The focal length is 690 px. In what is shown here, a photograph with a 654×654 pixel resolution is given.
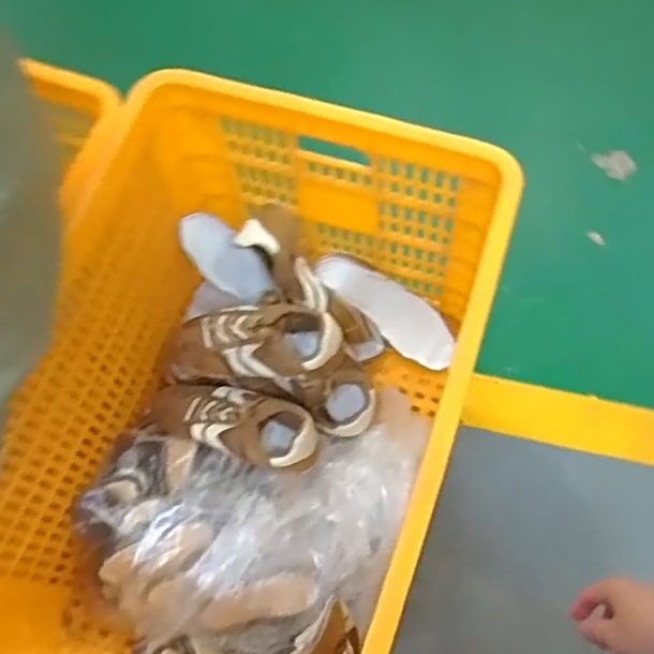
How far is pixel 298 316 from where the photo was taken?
89.4cm

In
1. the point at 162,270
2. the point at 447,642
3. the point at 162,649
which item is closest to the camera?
the point at 162,649

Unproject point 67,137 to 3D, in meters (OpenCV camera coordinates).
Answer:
(-0.302, -0.221, 0.845)

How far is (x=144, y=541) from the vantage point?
83.1 cm

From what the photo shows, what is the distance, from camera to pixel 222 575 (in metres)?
0.796

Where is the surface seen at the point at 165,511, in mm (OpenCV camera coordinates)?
(-193, 223, 845)

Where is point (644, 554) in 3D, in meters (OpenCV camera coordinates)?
(0.577, 0.415, 1.212)

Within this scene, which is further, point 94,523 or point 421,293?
point 421,293

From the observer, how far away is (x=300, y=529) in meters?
0.834

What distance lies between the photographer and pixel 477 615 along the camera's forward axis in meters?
1.153

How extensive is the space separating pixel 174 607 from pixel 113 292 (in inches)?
14.50

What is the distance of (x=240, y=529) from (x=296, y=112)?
480mm

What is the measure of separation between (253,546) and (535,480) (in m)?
0.617

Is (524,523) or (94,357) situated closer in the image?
(94,357)

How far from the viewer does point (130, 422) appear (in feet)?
2.975

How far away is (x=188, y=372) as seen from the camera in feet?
3.005

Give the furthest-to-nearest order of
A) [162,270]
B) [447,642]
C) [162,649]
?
[447,642]
[162,270]
[162,649]

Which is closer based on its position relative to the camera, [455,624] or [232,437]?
[232,437]

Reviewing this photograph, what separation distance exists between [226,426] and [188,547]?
14.8 centimetres

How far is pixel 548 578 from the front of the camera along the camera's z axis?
1.188 m

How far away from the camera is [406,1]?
2371 millimetres

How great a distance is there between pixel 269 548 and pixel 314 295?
1.031ft

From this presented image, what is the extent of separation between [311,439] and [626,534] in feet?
2.359
